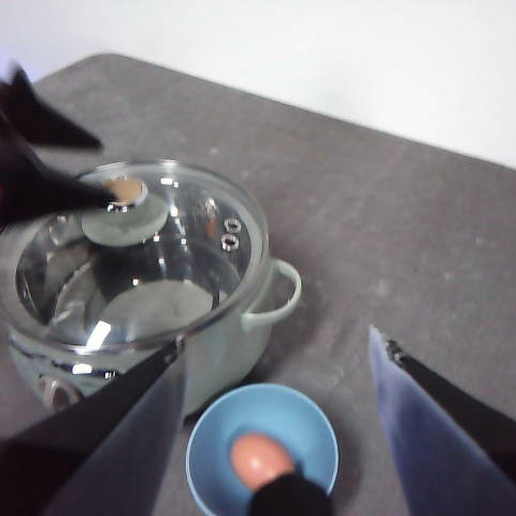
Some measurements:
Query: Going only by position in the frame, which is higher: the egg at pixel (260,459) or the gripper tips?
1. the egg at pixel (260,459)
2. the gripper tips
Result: 2.
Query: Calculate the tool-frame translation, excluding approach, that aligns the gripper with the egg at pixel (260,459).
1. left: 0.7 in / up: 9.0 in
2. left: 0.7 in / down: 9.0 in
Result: 2.
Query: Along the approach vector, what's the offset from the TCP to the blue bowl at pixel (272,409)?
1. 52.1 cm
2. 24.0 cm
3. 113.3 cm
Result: 2.
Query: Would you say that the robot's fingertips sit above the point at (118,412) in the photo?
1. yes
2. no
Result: 1.
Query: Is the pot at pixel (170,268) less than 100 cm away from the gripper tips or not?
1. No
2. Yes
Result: 2.
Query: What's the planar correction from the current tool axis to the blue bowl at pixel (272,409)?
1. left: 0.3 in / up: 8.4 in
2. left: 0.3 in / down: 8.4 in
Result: 2.
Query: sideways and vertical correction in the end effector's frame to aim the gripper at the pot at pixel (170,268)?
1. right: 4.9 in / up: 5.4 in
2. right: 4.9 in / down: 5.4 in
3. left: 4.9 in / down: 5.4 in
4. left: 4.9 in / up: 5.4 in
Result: 3.
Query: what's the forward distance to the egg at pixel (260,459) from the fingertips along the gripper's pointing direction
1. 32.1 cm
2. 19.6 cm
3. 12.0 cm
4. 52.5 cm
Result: 2.
